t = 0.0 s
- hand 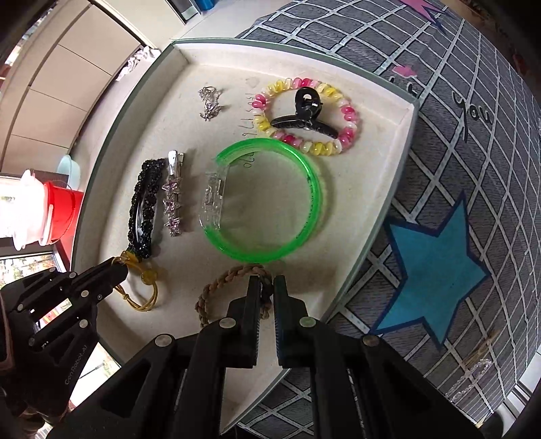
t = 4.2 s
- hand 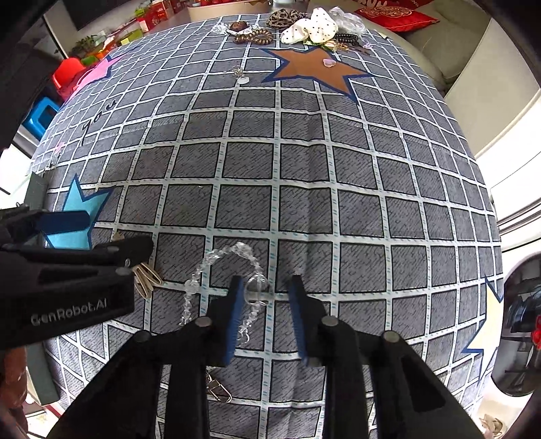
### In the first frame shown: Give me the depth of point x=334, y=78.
The depth is 4.2 inches.

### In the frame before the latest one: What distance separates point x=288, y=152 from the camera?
It's 4.9 inches away.

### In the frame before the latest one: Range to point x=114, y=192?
Depth: 6.4 inches.

